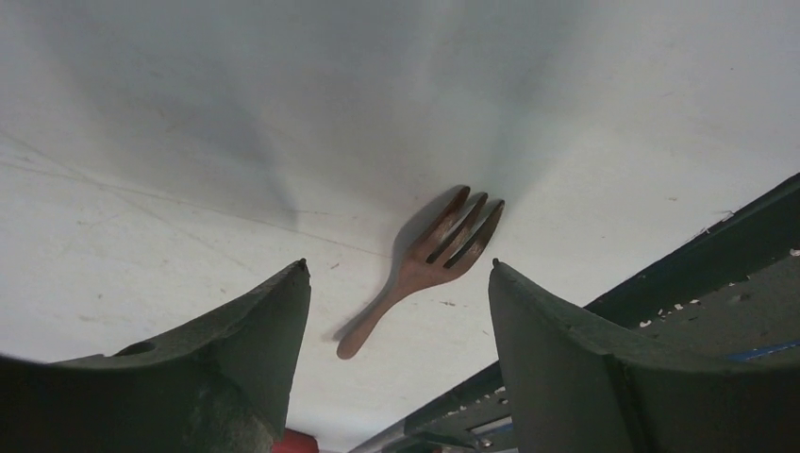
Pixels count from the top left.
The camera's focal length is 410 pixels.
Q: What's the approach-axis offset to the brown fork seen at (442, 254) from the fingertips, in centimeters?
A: 0.5
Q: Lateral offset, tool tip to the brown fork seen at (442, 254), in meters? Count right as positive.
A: 0.016
